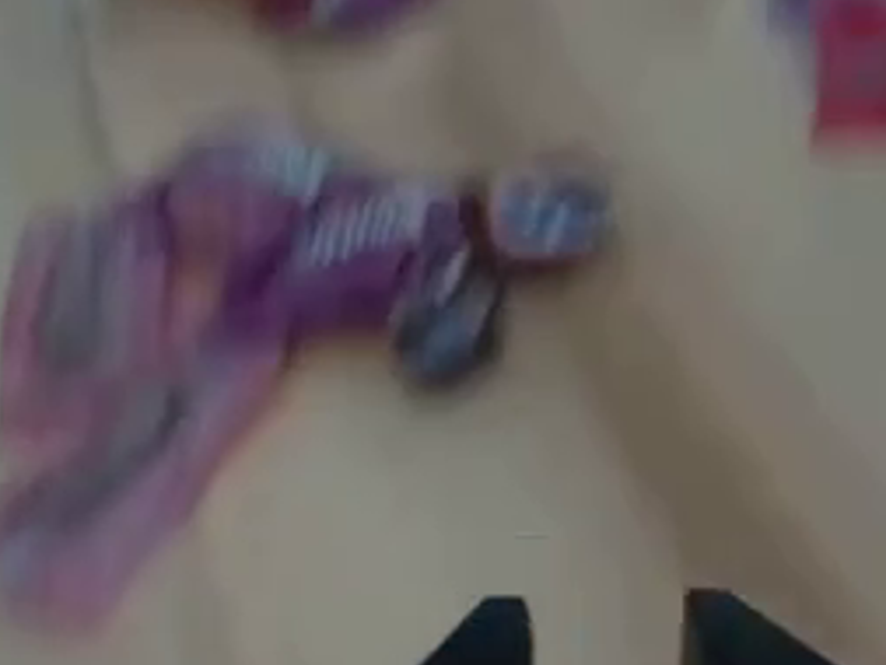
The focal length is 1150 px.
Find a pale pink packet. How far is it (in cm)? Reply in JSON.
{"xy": [50, 551], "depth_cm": 32.5}
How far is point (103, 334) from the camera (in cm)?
37.8
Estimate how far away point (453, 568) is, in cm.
29.5
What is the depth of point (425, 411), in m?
0.33
